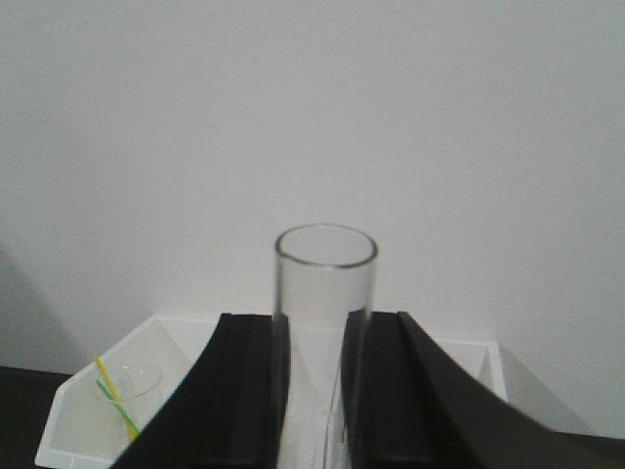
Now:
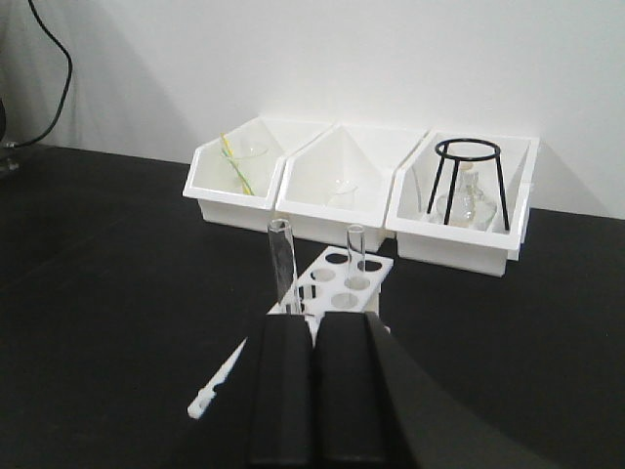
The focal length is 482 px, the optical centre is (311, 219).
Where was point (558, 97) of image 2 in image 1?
[511, 296]
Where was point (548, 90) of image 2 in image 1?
[499, 289]
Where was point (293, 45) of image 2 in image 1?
[195, 235]
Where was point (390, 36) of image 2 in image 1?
[309, 227]
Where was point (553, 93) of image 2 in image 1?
[505, 292]
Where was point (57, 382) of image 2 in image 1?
out of view
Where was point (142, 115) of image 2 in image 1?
[4, 315]
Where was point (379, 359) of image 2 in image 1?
on the gripper
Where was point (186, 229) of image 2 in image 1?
out of view
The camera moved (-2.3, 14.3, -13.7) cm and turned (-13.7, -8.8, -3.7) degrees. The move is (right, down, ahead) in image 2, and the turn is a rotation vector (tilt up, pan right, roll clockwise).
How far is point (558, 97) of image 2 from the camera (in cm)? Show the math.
In image 1: (511, 296)
Lens distortion: small
Without the rotation = (511, 296) rotated by (13.7, 8.8, 3.7) degrees = (599, 197)
Shift in y = 197 - 97 = 100 px
Pixels from centre = 197 - 219 = -22 px
Depth = (focal length · move down - pixels from centre · move ahead) / shift = (482 · 14.3 - (-22) · (-13.7)) / 100 = (6892.6 - 301.4) / 100 = 6591.2 / 100 = 65.9 cm
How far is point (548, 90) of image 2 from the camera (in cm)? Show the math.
In image 1: (499, 289)
Lens distortion: small
Without the rotation = (499, 289) rotated by (13.7, 8.8, 3.7) degrees = (587, 189)
Shift in y = 189 - 90 = 99 px
Pixels from centre = 189 - 219 = -30 px
Depth = (focal length · move down - pixels from centre · move ahead) / shift = (482 · 14.3 - (-30) · (-13.7)) / 99 = (6892.6 - 411) / 99 = 6481.6 / 99 = 65.5 cm
